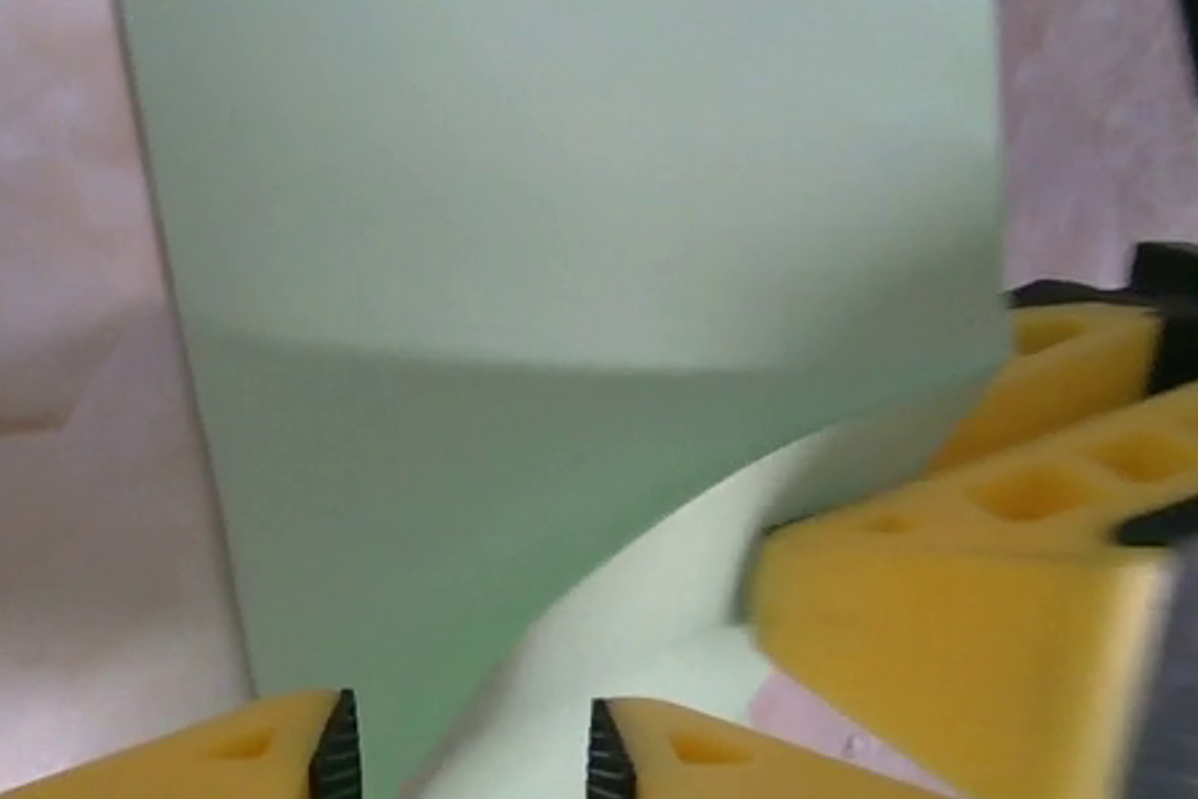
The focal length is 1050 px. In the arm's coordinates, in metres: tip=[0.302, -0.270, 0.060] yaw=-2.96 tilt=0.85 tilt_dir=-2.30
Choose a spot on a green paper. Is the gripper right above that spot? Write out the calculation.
Green paper: pixel (421, 169)
Where the gripper would land: (218, 646)
Gap right in the image ≈ 0.020 m
Gap up in the image ≈ 0.059 m
Image right, in the arm's axes = (cos(yaw), sin(yaw)) = (cos(-2.96), sin(-2.96)) = (-0.984, -0.181)
Image up, in the arm's axes = (-sin(yaw), cos(yaw)) = (0.181, -0.984)
Move = gap right × image right + gap up × image up = 0.020 × (-0.984, -0.181) + 0.059 × (0.181, -0.984) = (-0.009, -0.062) m
New position = tip + move = (0.302, -0.270) + (-0.009, -0.062) = (0.293, -0.332) m
Length of the move = √((-0.009)² + (-0.062)²) = 0.063 m
Lined up (within 0.02 m)? 0.063 ≥ 0.02, so no
